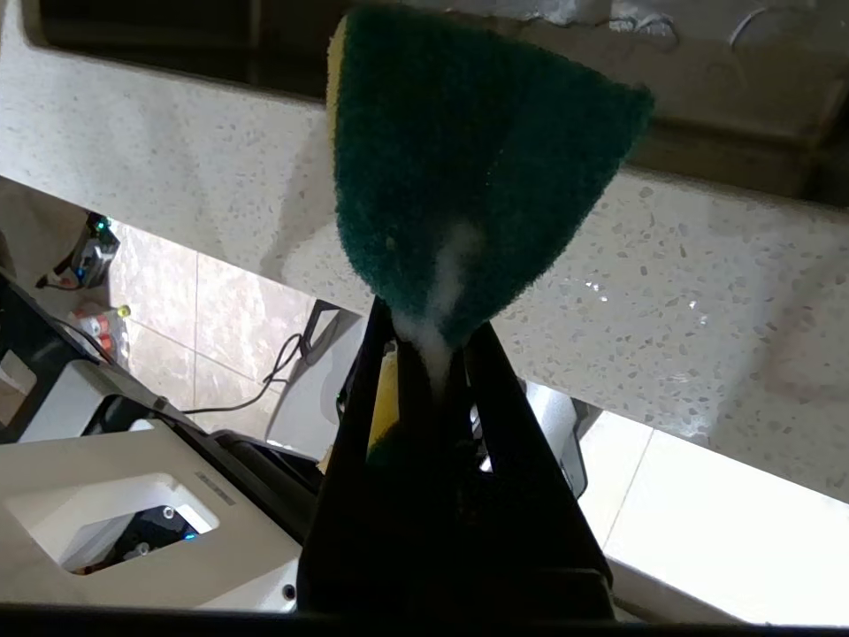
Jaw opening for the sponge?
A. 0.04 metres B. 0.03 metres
A. 0.04 metres

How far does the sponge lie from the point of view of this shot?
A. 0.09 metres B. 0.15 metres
A. 0.09 metres

